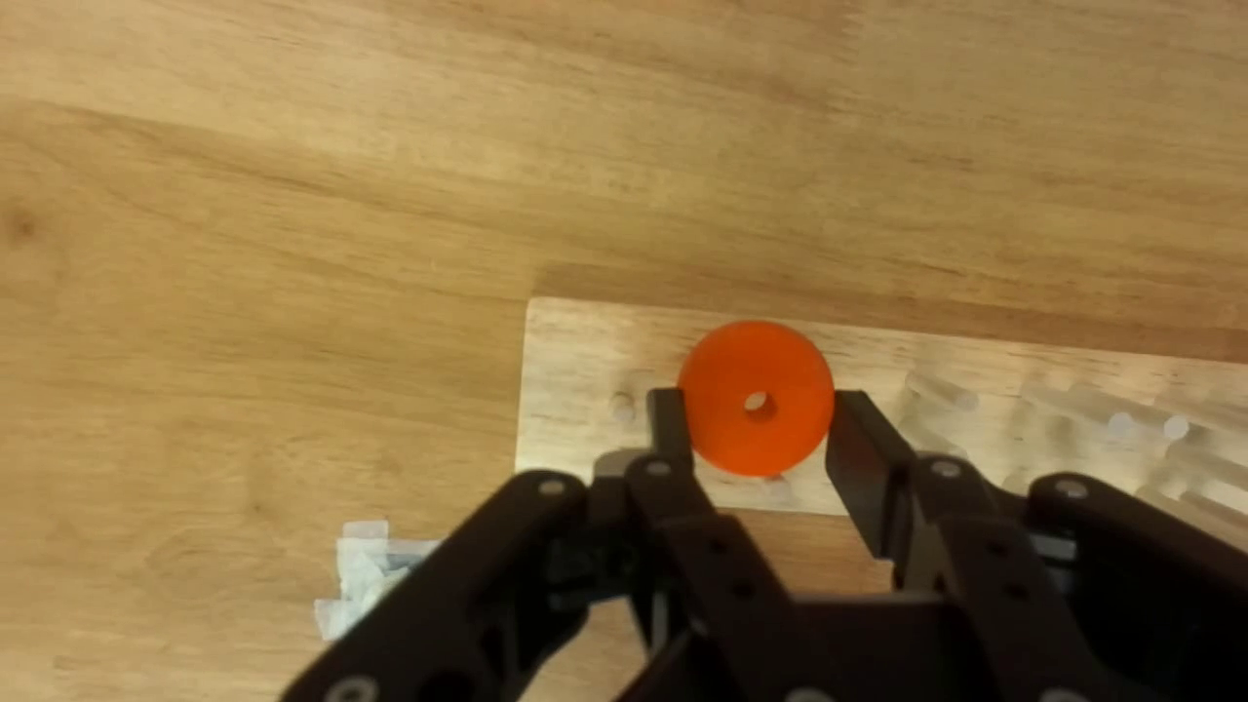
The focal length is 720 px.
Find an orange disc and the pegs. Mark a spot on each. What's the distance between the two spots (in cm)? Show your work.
Orange disc: at (756, 352), depth ≈ 16.3 cm
Pegs: at (942, 389), depth ≈ 19.1 cm
Gap across the image ≈ 5.5 cm
Depth gap = 19.1 − 16.3 = 2.8 cm
Distance = √(gap across the image² + depth gap²) = √(5.5² + 2.8²) = 6.2 cm
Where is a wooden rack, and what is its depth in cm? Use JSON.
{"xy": [585, 340], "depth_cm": 18.7}
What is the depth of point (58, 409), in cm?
19.3
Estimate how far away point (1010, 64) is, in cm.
19.6
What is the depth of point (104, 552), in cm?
20.1
